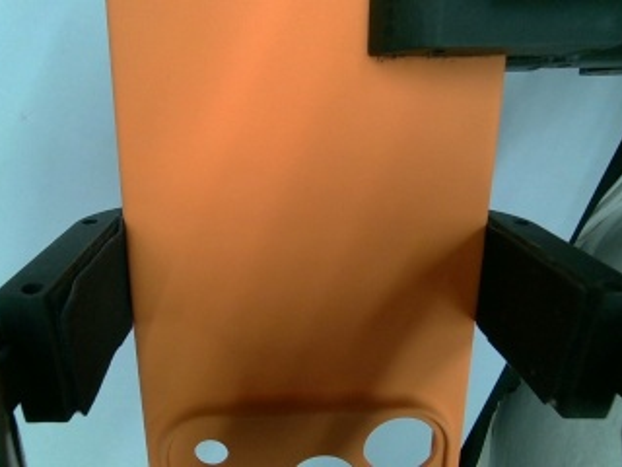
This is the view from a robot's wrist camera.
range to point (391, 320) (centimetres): 9.0
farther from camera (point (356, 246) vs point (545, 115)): point (545, 115)
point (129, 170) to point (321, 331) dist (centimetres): 5.0
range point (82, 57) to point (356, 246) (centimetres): 15.0
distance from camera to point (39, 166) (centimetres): 16.6
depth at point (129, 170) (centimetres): 7.8
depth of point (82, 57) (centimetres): 16.5
